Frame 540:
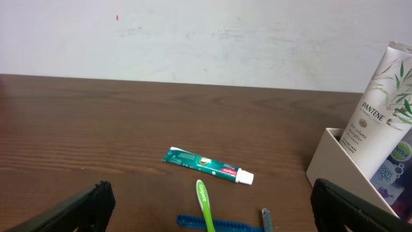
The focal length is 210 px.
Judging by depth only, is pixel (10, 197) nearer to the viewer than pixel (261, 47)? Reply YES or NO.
YES
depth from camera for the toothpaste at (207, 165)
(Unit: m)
0.318 m
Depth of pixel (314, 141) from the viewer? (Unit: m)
0.418 m
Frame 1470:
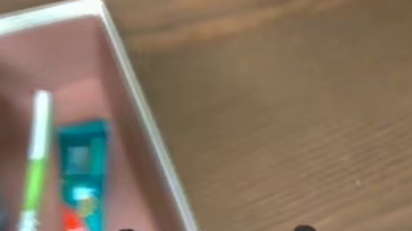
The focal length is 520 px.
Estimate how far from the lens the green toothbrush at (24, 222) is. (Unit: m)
0.307 m
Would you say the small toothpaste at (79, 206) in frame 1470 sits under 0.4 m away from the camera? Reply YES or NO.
YES
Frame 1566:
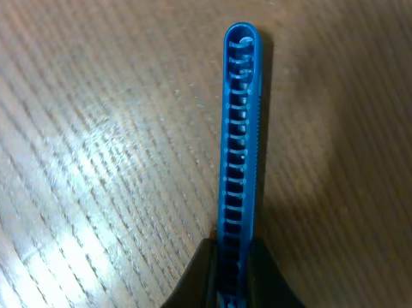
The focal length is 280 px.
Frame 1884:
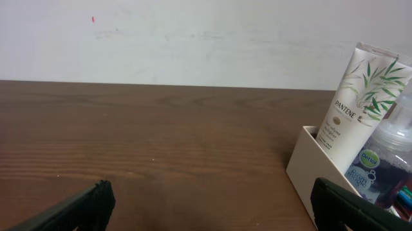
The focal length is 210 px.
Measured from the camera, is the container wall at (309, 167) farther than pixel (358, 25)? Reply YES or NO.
NO
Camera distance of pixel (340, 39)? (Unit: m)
0.597 m
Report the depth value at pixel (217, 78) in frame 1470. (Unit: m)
0.372 m
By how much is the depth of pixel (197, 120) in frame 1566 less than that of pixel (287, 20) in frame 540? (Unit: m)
0.437 m
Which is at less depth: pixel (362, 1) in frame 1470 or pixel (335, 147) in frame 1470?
Pixel (335, 147) in frame 1470
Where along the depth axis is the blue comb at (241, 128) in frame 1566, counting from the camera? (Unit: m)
0.091 m
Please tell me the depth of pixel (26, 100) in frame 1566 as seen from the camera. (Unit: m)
0.097 m
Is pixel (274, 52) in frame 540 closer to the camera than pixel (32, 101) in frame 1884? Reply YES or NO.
NO
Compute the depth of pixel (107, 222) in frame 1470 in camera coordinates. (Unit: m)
0.316 m
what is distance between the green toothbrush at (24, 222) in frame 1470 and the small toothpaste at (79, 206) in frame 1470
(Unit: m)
0.034 m
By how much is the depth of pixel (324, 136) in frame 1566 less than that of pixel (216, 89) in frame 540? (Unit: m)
0.496 m
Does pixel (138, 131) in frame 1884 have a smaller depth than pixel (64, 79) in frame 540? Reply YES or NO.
YES
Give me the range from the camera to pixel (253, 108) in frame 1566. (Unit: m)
0.088 m
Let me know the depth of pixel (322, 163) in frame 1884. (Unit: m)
0.255 m
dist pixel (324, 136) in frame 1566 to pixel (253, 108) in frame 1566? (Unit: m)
0.027 m
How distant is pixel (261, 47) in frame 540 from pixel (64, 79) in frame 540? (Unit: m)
0.552 m
